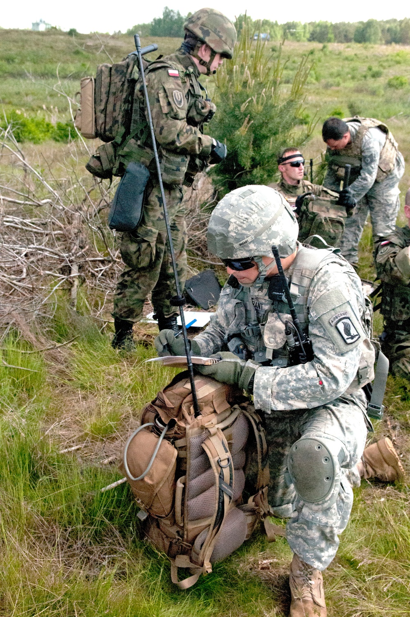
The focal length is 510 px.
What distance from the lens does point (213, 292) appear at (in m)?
5.13

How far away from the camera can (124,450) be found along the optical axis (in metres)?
2.17

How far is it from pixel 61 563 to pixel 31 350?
191cm

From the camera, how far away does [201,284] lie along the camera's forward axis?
516 cm

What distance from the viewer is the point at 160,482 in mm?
2043

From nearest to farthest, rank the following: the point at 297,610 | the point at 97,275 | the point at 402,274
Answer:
the point at 297,610 < the point at 402,274 < the point at 97,275

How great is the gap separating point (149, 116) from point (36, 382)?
1.87 metres

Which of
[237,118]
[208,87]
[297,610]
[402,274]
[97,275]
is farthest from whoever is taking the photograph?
[208,87]

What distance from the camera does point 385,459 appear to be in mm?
2965

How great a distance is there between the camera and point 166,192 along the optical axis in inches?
147

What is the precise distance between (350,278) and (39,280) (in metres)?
3.17

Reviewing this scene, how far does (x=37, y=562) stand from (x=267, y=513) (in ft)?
3.38

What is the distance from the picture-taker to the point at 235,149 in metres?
5.73

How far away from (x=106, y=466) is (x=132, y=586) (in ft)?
2.42

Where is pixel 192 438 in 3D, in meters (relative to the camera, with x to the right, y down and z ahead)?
(-0.05, 0.52, 2.06)

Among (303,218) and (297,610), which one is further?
(303,218)

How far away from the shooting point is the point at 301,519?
2074 millimetres

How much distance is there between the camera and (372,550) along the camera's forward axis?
2.47 meters

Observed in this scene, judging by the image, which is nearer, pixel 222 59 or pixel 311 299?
pixel 311 299

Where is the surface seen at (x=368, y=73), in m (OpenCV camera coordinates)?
(9.72, -13.97, 30.28)

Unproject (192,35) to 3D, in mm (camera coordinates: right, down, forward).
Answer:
(-87, -1912, 3555)

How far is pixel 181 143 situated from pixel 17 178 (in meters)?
2.78

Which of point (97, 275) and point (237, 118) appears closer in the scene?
point (97, 275)
